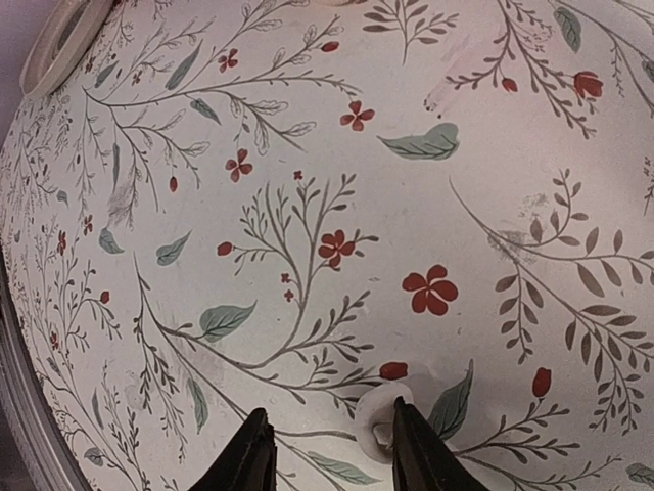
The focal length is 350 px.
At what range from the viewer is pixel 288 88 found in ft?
0.454

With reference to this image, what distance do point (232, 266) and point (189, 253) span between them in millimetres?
26

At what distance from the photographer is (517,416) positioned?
90 mm

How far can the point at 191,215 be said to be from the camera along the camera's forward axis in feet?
0.498

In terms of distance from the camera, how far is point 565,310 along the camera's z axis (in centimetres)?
8.9

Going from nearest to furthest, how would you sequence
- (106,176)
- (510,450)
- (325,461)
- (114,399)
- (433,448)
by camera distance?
(433,448) < (510,450) < (325,461) < (114,399) < (106,176)

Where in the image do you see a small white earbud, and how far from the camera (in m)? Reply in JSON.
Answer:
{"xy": [378, 417], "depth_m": 0.107}

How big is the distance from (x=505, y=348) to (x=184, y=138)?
0.548 feet

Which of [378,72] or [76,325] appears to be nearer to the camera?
[378,72]

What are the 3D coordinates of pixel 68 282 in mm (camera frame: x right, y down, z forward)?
(-184, 28, 199)

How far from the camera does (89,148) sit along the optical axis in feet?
0.678

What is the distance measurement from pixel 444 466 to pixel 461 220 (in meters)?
0.073

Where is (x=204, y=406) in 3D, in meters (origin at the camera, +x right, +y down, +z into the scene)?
(-0.055, 0.073, 0.138)

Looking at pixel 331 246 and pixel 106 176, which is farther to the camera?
pixel 106 176

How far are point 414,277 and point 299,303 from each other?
42mm

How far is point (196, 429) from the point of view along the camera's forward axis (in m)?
0.139

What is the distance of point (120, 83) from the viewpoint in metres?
0.201

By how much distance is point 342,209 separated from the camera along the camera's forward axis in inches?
4.82
